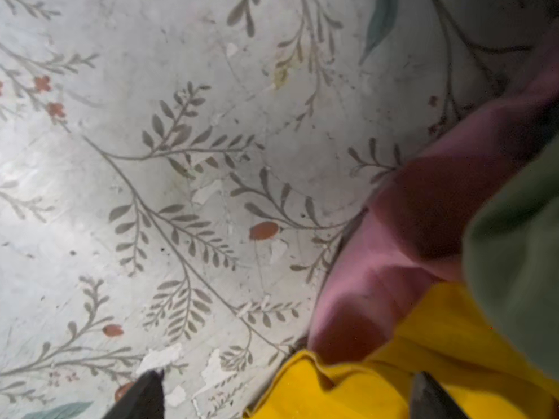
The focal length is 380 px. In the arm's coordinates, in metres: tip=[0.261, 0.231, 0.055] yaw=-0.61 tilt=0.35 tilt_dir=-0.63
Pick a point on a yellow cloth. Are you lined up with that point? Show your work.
Yellow cloth: pixel (352, 404)
Going straight down, the gripper lands at: (236, 262)
Error right in the image ≈ 0.031 m
Error up in the image ≈ -0.042 m
Image right, in the arm's axes = (cos(yaw), sin(yaw)) = (cos(-0.61), sin(-0.61)) = (0.820, -0.573)
Image up, in the arm's axes = (-sin(yaw), cos(yaw)) = (0.573, 0.820)
Move = error right × image right + error up × image up = 0.031 × (0.820, -0.573) + (-0.042) × (0.573, 0.820) = (0.001, -0.052) m
Target = tip + move = (0.261, 0.231) + (0.001, -0.052) = (0.262, 0.179) m
Distance to move = √(0.001² + (-0.052)²) = 0.052 m
Lined up (within 0.02 m)? 0.052 ≥ 0.02, so no
